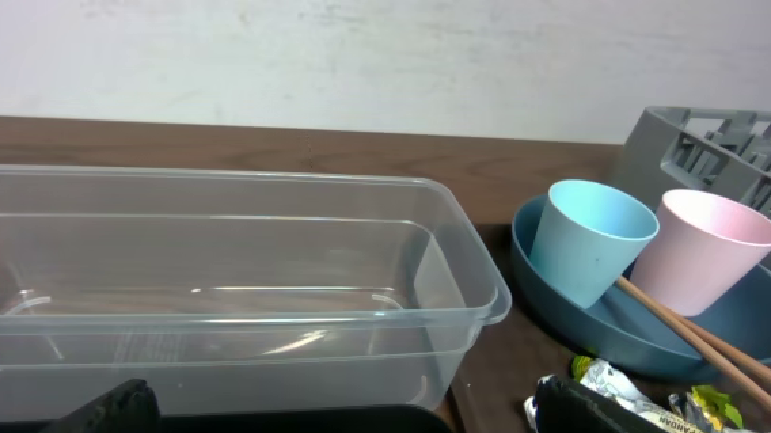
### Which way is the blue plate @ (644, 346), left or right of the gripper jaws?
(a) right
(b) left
a

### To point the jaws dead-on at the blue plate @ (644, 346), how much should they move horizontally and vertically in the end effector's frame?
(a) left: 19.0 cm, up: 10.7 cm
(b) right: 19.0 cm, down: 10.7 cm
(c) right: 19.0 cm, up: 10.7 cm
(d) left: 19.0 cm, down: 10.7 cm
b

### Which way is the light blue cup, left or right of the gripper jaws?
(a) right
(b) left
a

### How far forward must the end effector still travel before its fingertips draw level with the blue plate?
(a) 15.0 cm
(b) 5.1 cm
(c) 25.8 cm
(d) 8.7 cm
a

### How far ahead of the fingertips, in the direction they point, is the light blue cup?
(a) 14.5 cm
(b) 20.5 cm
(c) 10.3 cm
b

